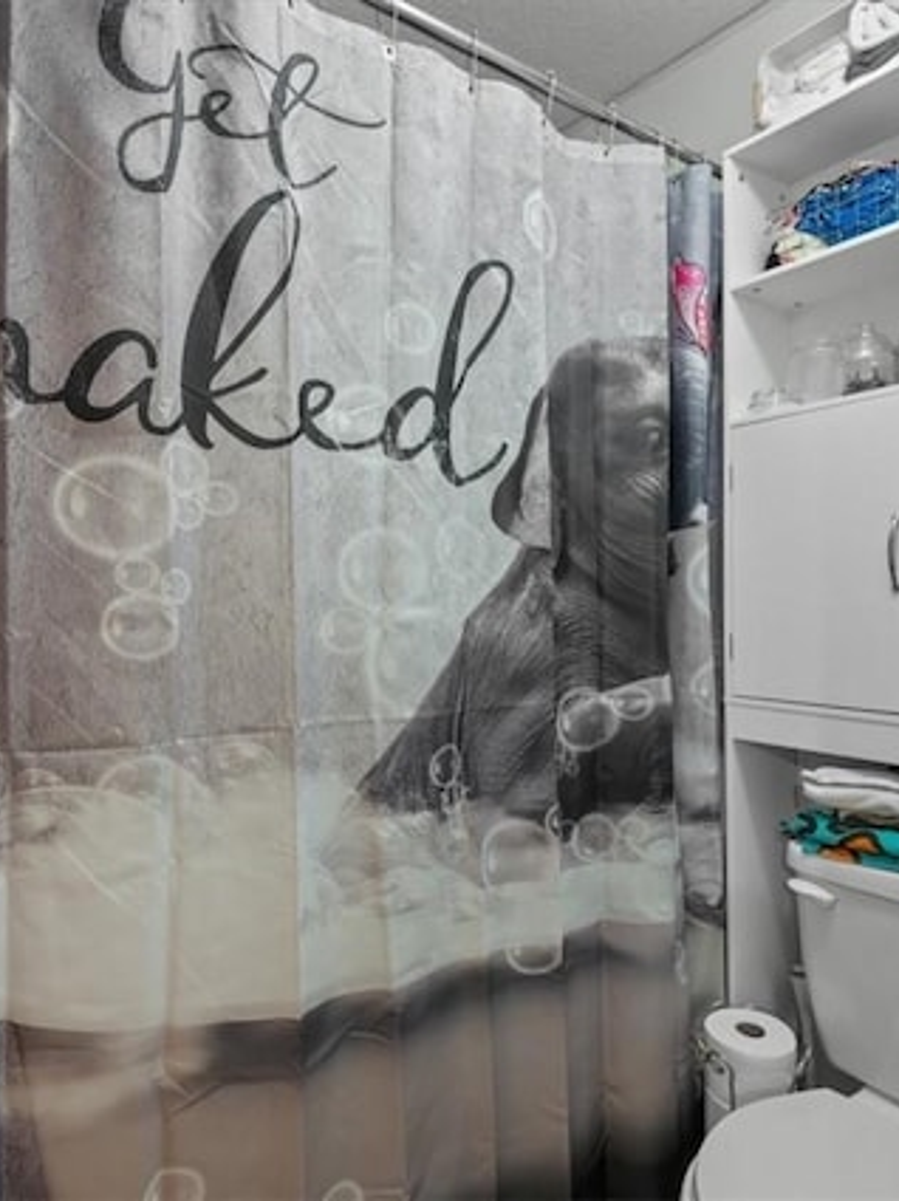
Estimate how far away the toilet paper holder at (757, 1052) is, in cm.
145.1
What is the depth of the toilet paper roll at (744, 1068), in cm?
140.5
